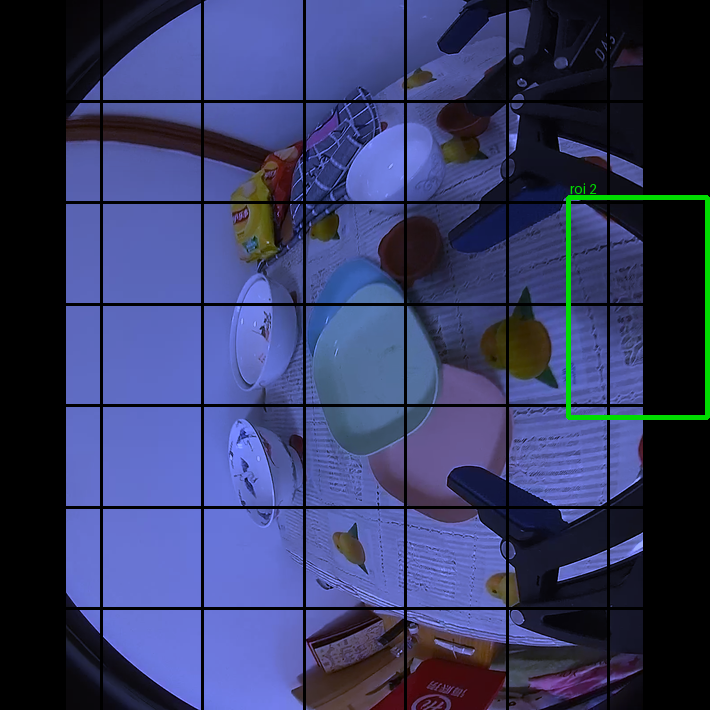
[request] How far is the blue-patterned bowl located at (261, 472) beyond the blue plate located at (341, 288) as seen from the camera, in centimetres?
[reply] 10.3
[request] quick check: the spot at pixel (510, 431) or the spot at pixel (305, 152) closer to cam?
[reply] spot at pixel (510, 431)
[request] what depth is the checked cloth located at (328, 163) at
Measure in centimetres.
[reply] 30.9
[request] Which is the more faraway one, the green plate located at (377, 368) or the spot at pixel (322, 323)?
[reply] spot at pixel (322, 323)
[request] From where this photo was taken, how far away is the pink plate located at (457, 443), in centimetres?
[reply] 23.5
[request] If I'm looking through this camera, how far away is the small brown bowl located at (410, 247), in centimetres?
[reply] 27.0
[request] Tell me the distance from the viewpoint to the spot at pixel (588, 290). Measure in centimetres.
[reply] 16.4
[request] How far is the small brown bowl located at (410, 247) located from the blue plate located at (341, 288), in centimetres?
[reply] 10.7
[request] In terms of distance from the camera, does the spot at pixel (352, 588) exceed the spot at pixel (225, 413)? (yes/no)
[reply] no
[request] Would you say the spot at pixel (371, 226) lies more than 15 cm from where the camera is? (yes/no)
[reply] yes
